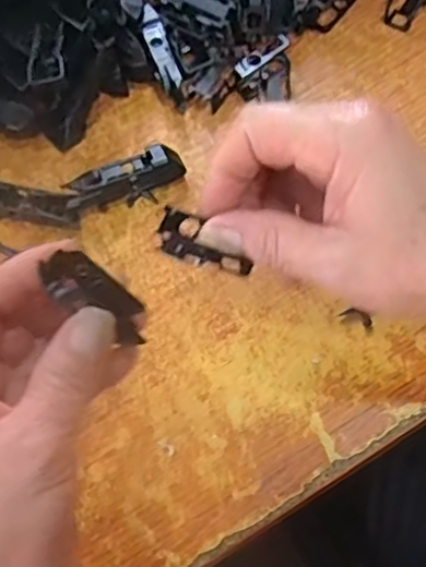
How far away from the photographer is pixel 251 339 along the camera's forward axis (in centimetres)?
33.9

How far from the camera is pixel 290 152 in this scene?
0.252m

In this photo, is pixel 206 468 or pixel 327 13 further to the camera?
pixel 327 13

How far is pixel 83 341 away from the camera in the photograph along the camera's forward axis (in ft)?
0.824

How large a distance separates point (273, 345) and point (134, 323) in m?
0.084

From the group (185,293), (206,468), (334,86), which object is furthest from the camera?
(334,86)

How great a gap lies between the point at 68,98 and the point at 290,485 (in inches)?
9.82

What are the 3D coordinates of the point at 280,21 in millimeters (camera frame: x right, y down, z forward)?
(42, -153, 416)

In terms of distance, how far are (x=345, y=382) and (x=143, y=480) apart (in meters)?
0.113

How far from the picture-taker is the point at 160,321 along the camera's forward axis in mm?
351

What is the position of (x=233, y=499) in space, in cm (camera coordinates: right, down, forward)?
(0.9, 10.5, 30.1)

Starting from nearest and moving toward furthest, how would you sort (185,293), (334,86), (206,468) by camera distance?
(206,468), (185,293), (334,86)

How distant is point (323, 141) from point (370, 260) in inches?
1.81

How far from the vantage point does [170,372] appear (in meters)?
0.337

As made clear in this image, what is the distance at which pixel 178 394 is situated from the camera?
12.99 inches

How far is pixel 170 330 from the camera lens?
1.140ft

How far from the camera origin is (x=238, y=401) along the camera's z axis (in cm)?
32.4

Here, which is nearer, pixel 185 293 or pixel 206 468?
pixel 206 468

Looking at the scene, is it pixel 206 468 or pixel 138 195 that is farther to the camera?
pixel 138 195

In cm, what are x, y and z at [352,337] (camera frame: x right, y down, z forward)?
(7.3, 2.8, 33.2)

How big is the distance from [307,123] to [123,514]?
19.5 centimetres

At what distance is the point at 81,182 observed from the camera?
377 millimetres

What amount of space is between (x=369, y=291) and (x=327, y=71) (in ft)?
0.695
